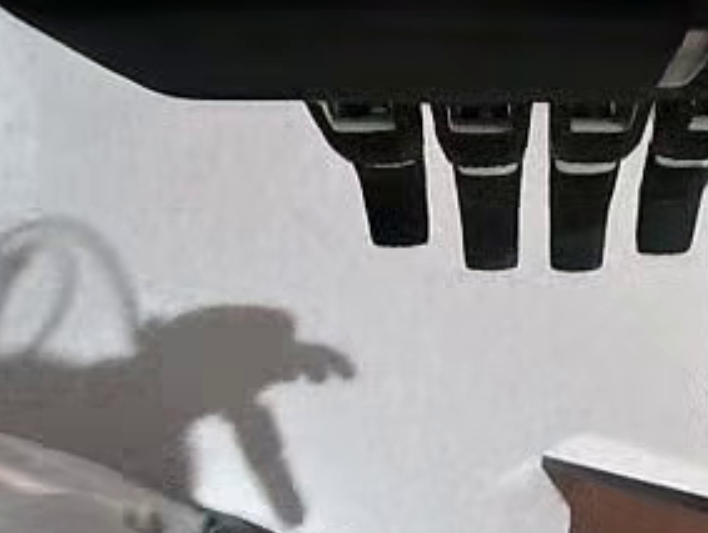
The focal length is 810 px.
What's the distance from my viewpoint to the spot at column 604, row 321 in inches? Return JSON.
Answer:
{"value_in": 30}
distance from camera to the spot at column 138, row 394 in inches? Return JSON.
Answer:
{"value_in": 25}
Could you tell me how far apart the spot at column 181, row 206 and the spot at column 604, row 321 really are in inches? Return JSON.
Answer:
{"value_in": 15}
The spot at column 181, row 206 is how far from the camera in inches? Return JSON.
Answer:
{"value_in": 27}
